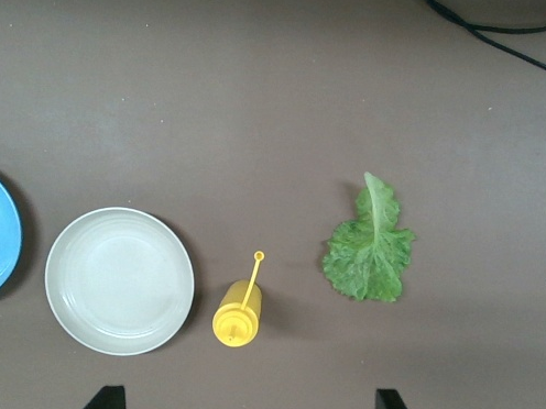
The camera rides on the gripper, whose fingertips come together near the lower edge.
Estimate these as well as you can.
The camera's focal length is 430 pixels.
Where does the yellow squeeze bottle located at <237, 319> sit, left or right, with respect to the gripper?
That's left.
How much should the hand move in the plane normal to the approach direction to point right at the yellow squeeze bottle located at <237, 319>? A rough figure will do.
It's 3 cm to the left and 5 cm down in the gripper's frame.
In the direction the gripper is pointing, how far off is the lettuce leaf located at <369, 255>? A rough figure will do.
Approximately 39 cm.
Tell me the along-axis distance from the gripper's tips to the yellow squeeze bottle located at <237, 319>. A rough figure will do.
Looks like 27 cm.
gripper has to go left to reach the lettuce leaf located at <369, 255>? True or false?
False
